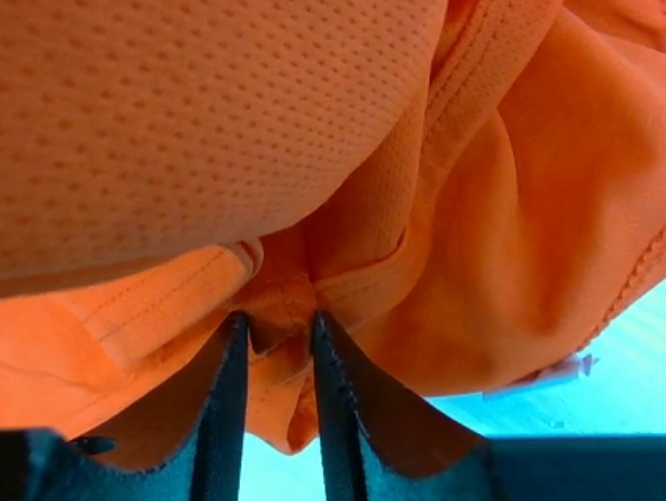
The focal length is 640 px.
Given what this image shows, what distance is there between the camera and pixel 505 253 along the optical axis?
0.461 ft

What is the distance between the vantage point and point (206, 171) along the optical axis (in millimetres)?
81

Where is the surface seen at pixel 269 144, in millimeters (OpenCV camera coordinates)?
(-9, -15, 87)

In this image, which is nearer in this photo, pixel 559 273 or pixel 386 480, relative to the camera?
pixel 386 480

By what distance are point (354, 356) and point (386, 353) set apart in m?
0.046

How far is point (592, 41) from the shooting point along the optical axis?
0.420 feet

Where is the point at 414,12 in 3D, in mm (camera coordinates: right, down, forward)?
(12, -36, 96)

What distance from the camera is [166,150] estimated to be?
0.074 m

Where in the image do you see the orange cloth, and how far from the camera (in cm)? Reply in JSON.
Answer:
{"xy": [163, 50], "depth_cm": 6.8}

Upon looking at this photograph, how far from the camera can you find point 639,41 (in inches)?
5.35

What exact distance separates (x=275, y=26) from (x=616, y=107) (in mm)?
79

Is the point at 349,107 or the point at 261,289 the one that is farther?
the point at 261,289

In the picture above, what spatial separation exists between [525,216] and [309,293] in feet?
0.166

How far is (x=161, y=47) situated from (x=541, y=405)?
0.480 feet

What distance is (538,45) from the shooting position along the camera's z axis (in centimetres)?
12.7

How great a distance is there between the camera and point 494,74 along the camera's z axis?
0.129m

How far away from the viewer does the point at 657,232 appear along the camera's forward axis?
12.8cm

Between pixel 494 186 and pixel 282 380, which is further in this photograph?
pixel 282 380
